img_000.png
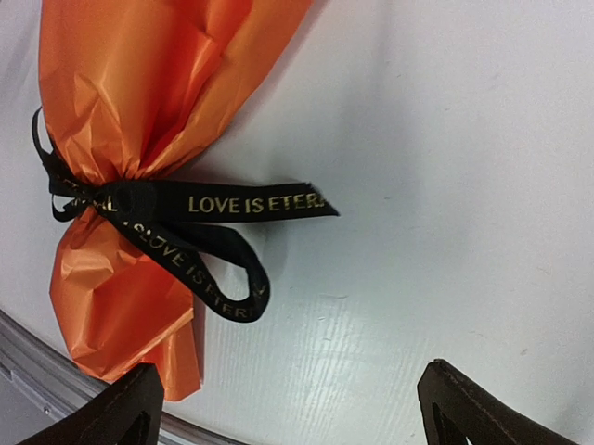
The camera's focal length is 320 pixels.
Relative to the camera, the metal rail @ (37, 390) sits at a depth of 26.8 cm.
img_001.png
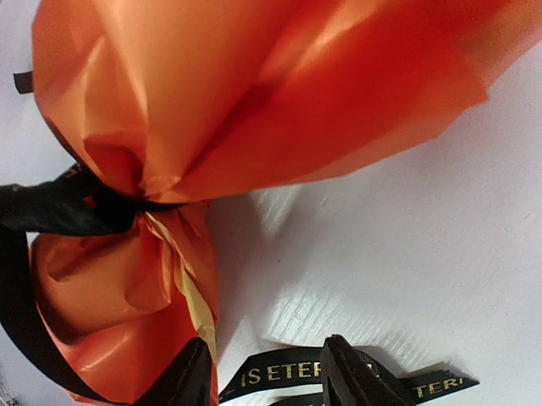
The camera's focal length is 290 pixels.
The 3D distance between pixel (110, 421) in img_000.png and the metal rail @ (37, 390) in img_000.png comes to 37.0 cm.
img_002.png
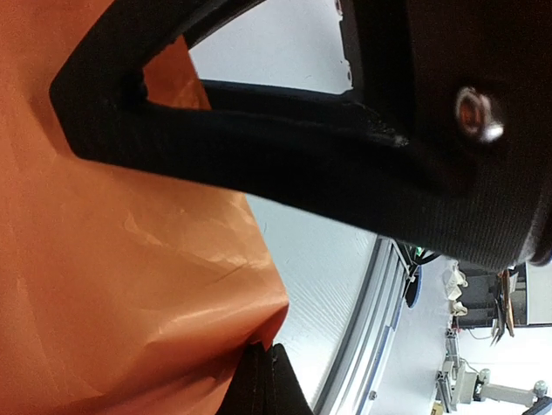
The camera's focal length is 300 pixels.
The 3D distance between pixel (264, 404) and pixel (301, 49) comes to 28.3 cm.
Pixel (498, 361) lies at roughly 189.6 cm from the camera.
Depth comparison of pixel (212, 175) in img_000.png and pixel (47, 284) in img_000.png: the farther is pixel (47, 284) in img_000.png.
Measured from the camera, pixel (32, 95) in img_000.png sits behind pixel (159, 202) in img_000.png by 10.6 cm.
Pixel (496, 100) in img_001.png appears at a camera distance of 9.7 cm.
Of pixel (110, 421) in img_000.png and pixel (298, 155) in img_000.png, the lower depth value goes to pixel (110, 421) in img_000.png.
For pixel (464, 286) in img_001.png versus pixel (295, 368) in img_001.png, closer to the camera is pixel (464, 286) in img_001.png.
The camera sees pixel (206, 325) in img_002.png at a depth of 7.9 cm.
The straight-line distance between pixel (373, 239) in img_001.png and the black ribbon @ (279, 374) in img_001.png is 8.8 cm.
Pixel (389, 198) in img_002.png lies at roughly 4.4 cm from the camera.
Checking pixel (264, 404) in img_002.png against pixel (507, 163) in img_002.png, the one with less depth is pixel (507, 163) in img_002.png.
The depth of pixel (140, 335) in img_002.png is 7.1 cm.
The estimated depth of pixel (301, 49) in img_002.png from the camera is 26.0 cm.
